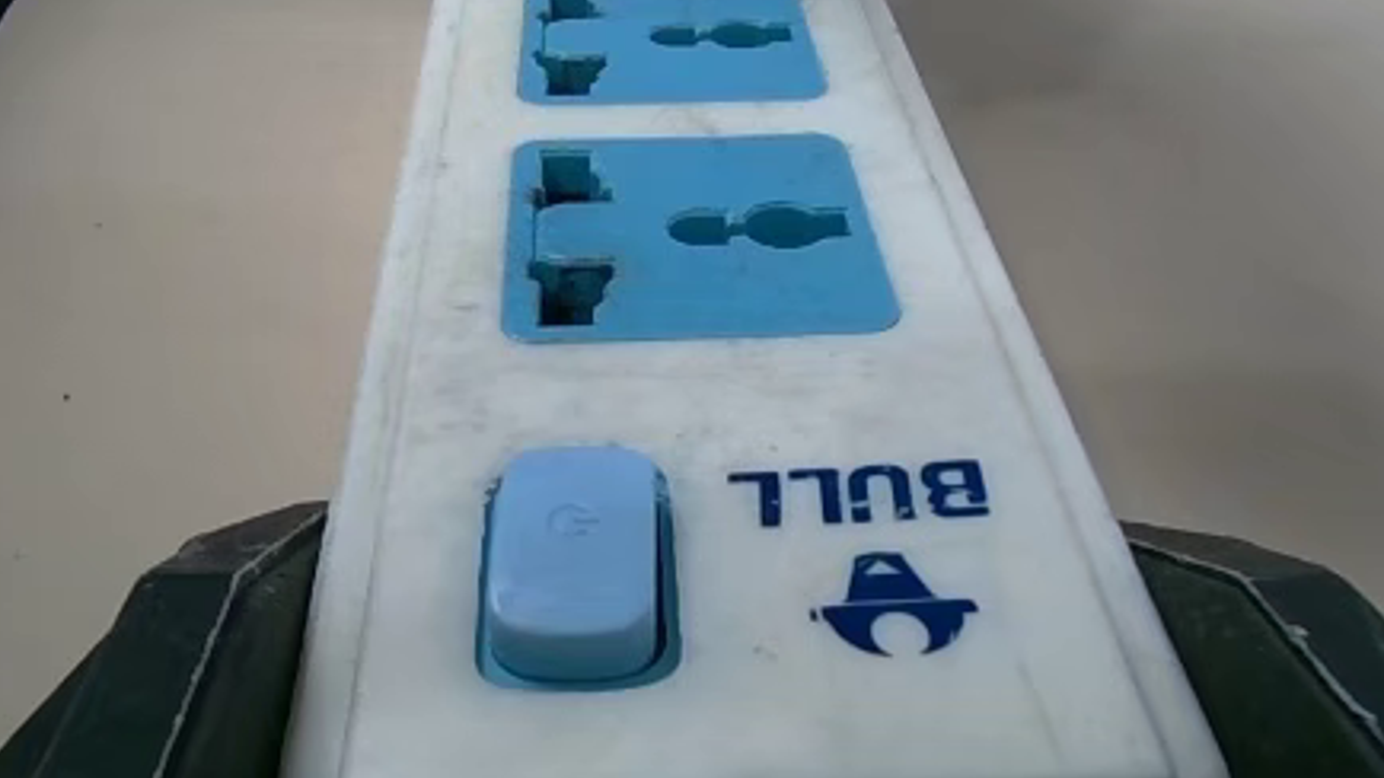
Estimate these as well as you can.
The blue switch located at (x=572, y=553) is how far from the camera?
0.075 m
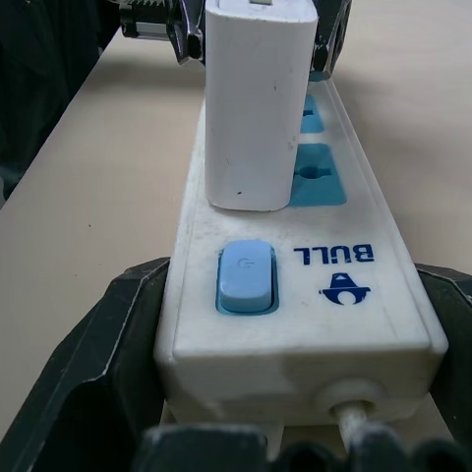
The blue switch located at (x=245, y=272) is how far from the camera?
0.076 m
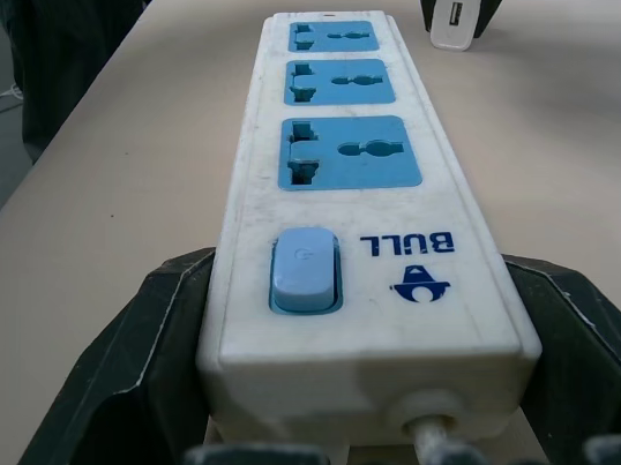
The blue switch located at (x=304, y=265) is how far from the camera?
0.075 m
